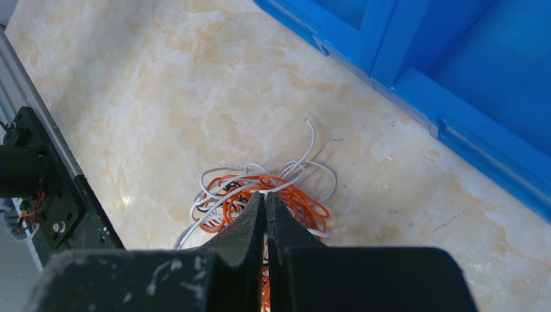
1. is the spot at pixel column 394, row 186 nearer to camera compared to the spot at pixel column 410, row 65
Nope.
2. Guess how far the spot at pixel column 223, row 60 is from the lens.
Approx. 25.3 cm.
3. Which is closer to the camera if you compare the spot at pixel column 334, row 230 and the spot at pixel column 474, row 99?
The spot at pixel column 474, row 99.
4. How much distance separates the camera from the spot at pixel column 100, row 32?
Approx. 33.6 cm.
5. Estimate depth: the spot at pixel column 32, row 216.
Approx. 35.5 cm.
